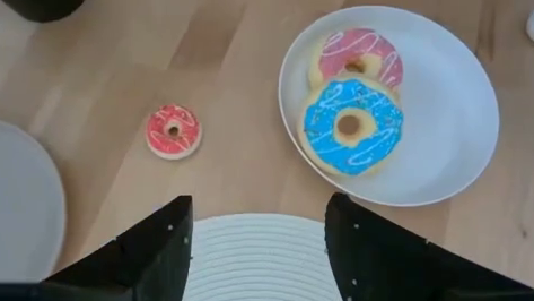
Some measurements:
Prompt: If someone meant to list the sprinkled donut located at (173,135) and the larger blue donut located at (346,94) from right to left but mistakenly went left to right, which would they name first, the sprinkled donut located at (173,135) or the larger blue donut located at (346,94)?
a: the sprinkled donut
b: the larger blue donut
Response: a: the sprinkled donut

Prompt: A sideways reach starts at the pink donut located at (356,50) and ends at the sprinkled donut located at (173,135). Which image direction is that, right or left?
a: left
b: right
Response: a: left

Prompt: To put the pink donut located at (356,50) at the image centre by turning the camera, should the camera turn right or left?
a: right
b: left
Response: a: right

